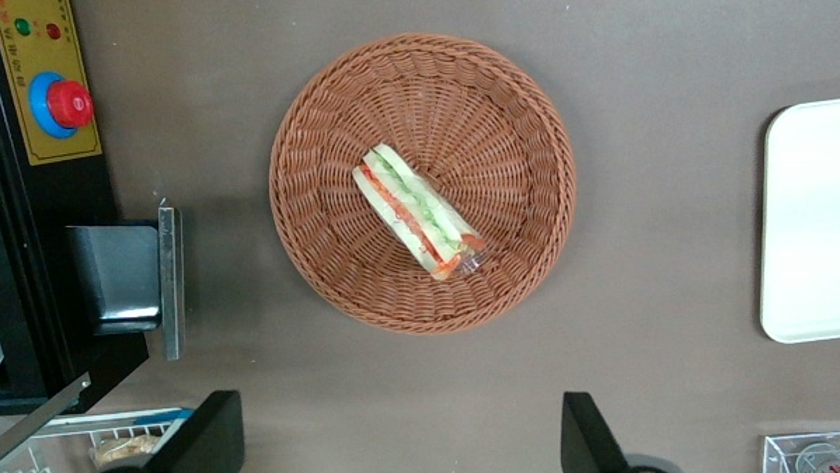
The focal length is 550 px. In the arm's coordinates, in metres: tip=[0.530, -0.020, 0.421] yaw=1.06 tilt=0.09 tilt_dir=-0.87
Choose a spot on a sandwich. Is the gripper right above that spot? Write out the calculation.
Sandwich: pixel (417, 214)
Spot straight below the gripper: (444, 180)
Error right in the image ≈ -0.023 m
Error up in the image ≈ -0.019 m
Image right, in the arm's axes = (cos(yaw), sin(yaw)) = (cos(1.06), sin(1.06)) = (0.489, 0.872)
Image up, in the arm's axes = (-sin(yaw), cos(yaw)) = (-0.872, 0.489)
Move = error right × image right + error up × image up = -0.023 × (0.489, 0.872) + (-0.019) × (-0.872, 0.489) = (0.005, -0.029) m
New position = tip + move = (0.530, -0.020) + (0.005, -0.029) = (0.535, -0.049) m
Length of the move = √(0.005² + (-0.029)²) = 0.029 m
Lined up (within 0.02 m)? 0.029 ≥ 0.02, so no
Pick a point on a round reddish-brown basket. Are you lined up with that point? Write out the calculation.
Round reddish-brown basket: pixel (317, 93)
Spot straight below the gripper: (444, 180)
Error right in the image ≈ -0.115 m
Error up in the image ≈ 0.088 m
Image right, in the arm's axes = (cos(yaw), sin(yaw)) = (cos(1.06), sin(1.06)) = (0.489, 0.872)
Image up, in the arm's axes = (-sin(yaw), cos(yaw)) = (-0.872, 0.489)
Move = error right × image right + error up × image up = -0.115 × (0.489, 0.872) + 0.088 × (-0.872, 0.489) = (-0.133, -0.057) m
New position = tip + move = (0.530, -0.020) + (-0.133, -0.057) = (0.397, -0.077) m
Length of the move = √((-0.133)² + (-0.057)²) = 0.145 m
Lined up (within 0.02 m)? 0.145 ≥ 0.02, so no
